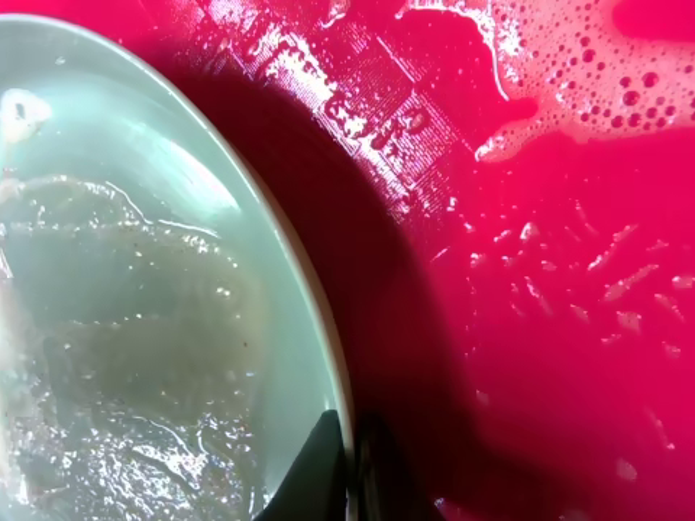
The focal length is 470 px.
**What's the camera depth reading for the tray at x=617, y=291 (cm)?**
7.0 cm

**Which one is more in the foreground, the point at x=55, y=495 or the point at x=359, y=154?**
The point at x=359, y=154

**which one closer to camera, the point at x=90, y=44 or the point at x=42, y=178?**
The point at x=90, y=44

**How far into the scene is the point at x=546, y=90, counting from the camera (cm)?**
7.1 cm

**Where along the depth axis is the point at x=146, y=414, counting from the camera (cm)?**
11.7 cm

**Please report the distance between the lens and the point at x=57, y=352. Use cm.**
12.8 cm

